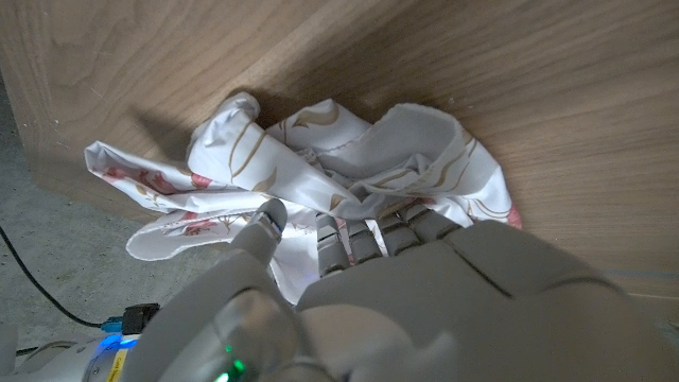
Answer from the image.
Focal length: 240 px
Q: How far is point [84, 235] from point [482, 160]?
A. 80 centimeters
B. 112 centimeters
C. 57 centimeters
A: B
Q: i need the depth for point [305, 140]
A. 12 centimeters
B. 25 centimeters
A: A
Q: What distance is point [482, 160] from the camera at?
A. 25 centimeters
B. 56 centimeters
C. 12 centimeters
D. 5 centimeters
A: C
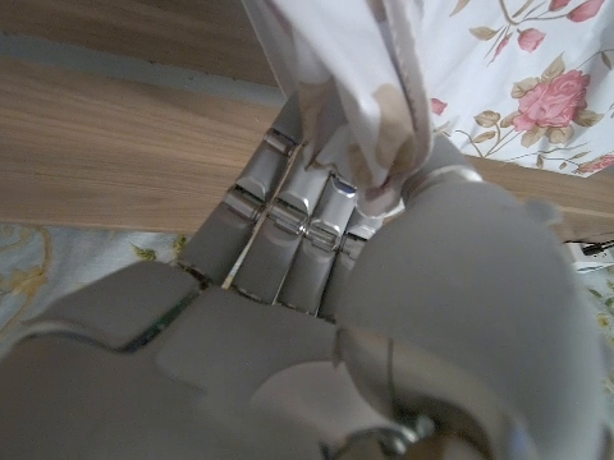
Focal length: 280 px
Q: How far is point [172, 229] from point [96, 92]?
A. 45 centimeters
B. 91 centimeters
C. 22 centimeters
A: C
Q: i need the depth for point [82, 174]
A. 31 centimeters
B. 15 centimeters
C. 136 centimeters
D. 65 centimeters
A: A
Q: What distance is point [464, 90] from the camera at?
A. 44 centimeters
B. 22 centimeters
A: B
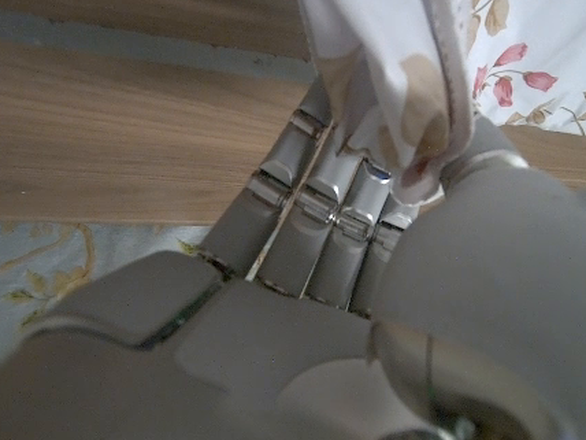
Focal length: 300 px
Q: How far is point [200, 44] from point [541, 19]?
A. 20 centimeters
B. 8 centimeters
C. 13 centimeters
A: A
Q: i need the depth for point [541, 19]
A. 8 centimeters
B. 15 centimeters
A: B
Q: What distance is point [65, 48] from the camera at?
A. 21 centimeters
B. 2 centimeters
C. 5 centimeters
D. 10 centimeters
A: A
